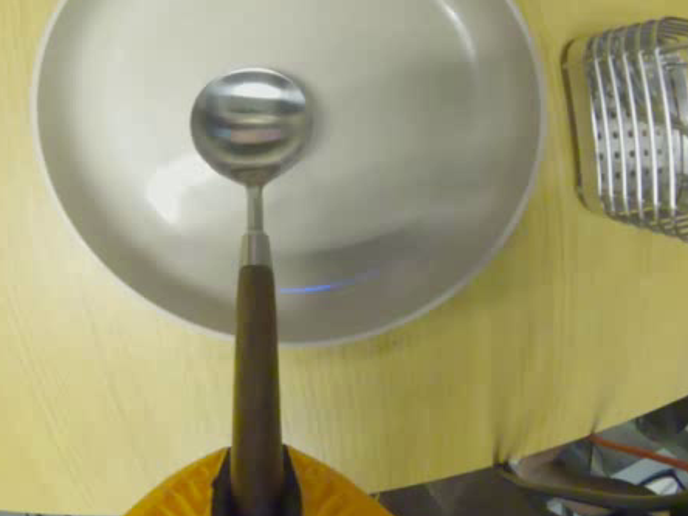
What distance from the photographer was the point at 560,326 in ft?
0.832

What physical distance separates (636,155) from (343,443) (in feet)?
0.700

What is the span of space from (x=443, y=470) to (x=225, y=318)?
170 millimetres

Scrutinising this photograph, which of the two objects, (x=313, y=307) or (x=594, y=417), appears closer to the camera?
(x=313, y=307)

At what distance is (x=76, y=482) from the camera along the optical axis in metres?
0.239

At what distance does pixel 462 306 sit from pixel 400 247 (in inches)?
2.05

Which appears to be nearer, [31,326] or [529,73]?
[529,73]

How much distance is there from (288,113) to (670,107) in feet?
0.509

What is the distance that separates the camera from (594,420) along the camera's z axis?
0.277 meters

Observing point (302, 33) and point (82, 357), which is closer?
point (302, 33)

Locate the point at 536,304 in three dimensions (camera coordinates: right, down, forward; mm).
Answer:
(100, 27, 248)

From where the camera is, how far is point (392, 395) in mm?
249

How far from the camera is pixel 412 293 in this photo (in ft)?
0.677

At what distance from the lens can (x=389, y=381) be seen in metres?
0.247

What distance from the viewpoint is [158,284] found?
0.640ft

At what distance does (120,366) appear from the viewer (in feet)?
0.736

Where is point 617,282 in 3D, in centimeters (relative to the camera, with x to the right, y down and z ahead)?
(15.3, 1.5, 25.3)

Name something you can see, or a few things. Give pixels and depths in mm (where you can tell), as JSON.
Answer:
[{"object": "plate", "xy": [411, 47], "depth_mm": 202}, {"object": "spoon", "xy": [253, 217]}]
